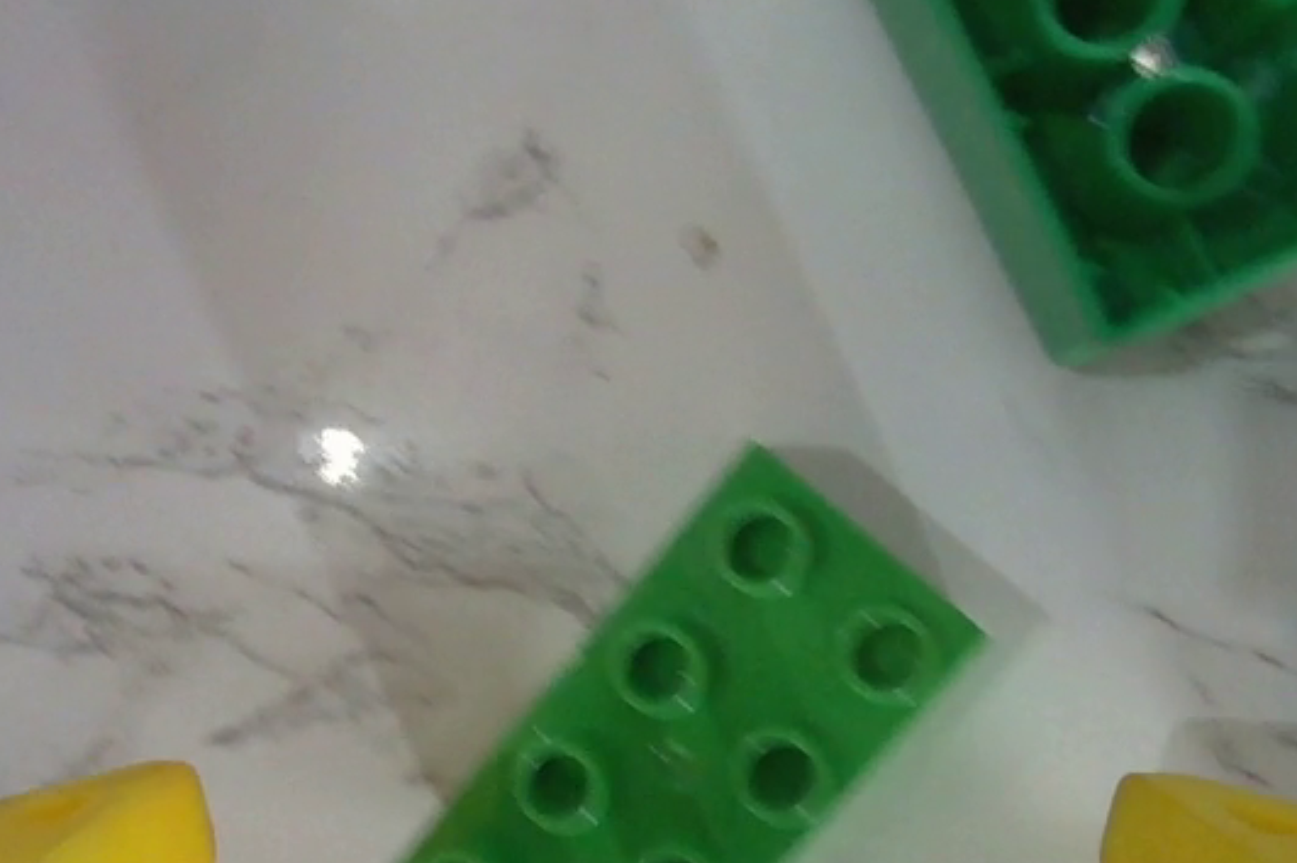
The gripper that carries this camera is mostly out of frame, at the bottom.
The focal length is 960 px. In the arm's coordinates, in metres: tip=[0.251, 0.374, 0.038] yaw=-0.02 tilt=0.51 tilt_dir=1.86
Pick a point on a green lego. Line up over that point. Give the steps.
Green lego: at (1166, 125)
Where the gripper would land: (669, 802)
Offset right in the picture ≈ 0.051 m
Offset up in the picture ≈ 0.068 m
Picture right, in the arm's axes = (cos(yaw), sin(yaw)) = (cos(-0.02), sin(-0.02)) = (1.000, -0.020)
Picture up, in the arm's axes = (-sin(yaw), cos(yaw)) = (0.020, 1.000)
Move = offset right · picture right + offset up · picture up = 0.051 · (1.000, -0.020) + 0.068 · (0.020, 1.000) = (0.052, 0.067) m
Target = tip + move = (0.251, 0.374) + (0.052, 0.067) = (0.303, 0.441) m
Distance to move = √(0.052² + 0.067²) = 0.085 m
Already lined up (within 0.02 m)? 0.085 ≥ 0.02, so no
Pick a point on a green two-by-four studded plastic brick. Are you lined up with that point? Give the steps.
Green two-by-four studded plastic brick: at (776, 649)
Where the gripper would land: (669, 802)
Offset right in the picture ≈ 0.012 m
Offset up in the picture ≈ 0.015 m
Picture right, in the arm's axes = (cos(yaw), sin(yaw)) = (cos(-0.02), sin(-0.02)) = (1.000, -0.020)
Picture up, in the arm's axes = (-sin(yaw), cos(yaw)) = (0.020, 1.000)
Move = offset right · picture right + offset up · picture up = 0.012 · (1.000, -0.020) + 0.015 · (0.020, 1.000) = (0.012, 0.015) m
Target = tip + move = (0.251, 0.374) + (0.012, 0.015) = (0.263, 0.389) m
Distance to move = √(0.012² + 0.015²) = 0.019 m
Lined up (within 0.02 m)? 0.019 < 0.02, so yes
